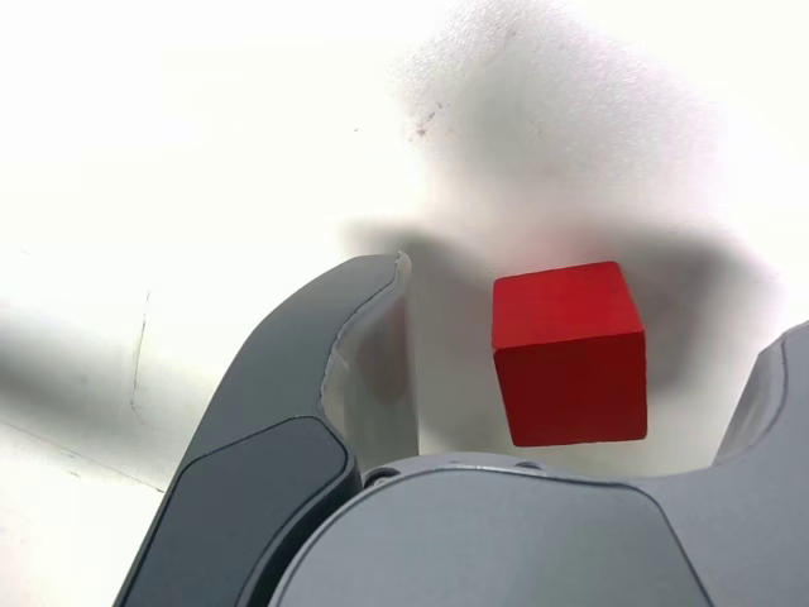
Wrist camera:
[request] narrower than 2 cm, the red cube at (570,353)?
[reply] No.
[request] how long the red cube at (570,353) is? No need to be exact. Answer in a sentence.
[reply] I make the red cube at (570,353) about 5 cm.
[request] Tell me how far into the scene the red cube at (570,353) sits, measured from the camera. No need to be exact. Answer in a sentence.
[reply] Its depth is about 12 cm.
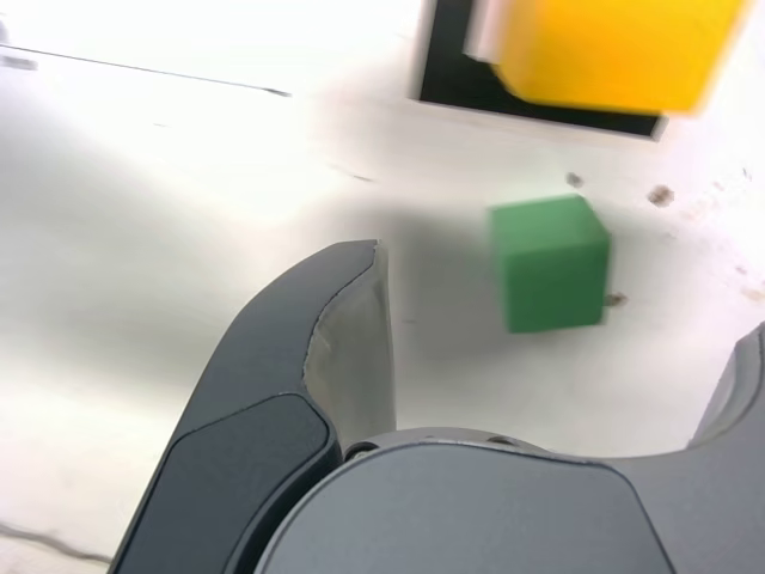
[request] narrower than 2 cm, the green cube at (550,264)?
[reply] No.
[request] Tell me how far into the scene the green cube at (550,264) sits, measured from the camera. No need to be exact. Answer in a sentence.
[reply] Its depth is about 18 cm.
